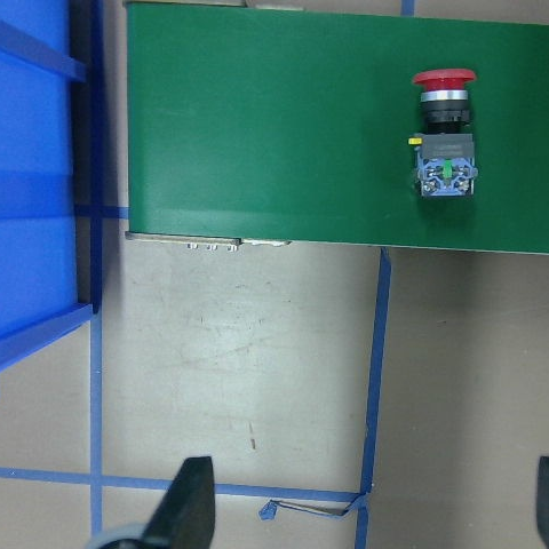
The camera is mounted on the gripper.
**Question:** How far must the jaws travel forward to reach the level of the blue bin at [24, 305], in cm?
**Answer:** 20.3

